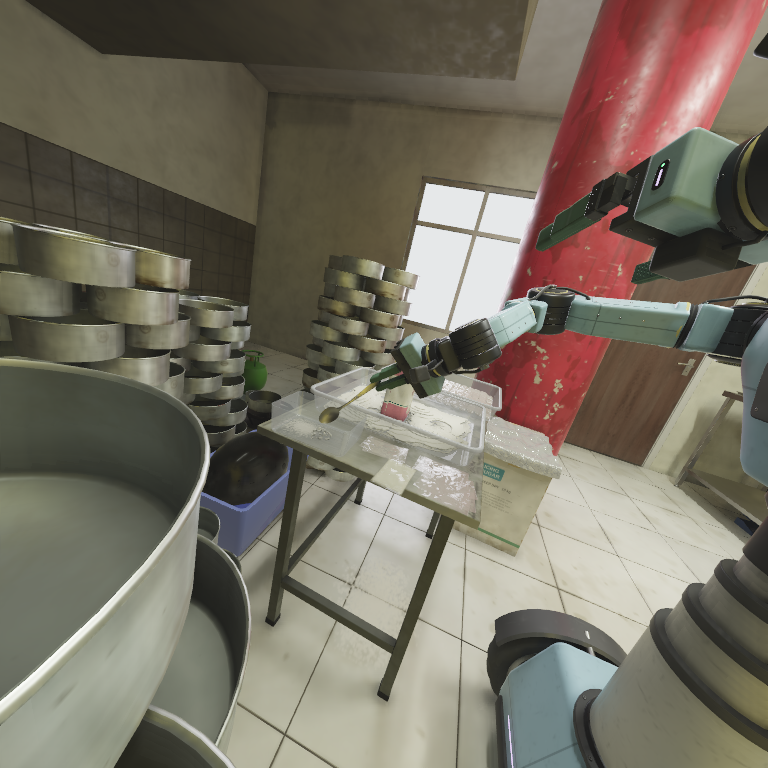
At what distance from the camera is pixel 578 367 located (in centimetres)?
148.7

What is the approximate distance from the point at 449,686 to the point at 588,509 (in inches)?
61.23

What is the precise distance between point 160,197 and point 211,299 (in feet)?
6.416

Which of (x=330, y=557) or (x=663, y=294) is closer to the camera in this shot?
(x=330, y=557)

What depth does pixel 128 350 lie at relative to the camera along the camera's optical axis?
70.0 centimetres

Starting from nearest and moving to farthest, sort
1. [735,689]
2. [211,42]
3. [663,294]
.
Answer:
[735,689] → [211,42] → [663,294]

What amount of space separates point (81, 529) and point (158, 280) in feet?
2.230

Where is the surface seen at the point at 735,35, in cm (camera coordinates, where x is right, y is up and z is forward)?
(133.7, 132.6, 110.6)

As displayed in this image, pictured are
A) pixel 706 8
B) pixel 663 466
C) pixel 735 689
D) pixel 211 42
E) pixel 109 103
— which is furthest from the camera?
pixel 663 466

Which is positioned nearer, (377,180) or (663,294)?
(663,294)

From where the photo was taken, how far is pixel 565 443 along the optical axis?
2961 mm

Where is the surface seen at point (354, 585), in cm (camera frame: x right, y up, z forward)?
(-10.7, -72.8, 105.1)

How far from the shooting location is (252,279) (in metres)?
3.621

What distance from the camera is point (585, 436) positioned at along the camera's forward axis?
9.607 feet

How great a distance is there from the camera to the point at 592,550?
1.525m

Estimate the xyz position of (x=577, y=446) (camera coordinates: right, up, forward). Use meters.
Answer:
(1.971, -0.637, 2.962)

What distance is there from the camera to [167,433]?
0.454ft

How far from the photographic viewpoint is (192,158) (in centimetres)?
256.3

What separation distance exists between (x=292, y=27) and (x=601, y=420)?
11.699 feet

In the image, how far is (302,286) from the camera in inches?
135.65

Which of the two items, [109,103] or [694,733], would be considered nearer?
[694,733]

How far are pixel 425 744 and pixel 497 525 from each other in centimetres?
80.1

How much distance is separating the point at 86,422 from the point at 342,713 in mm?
1001
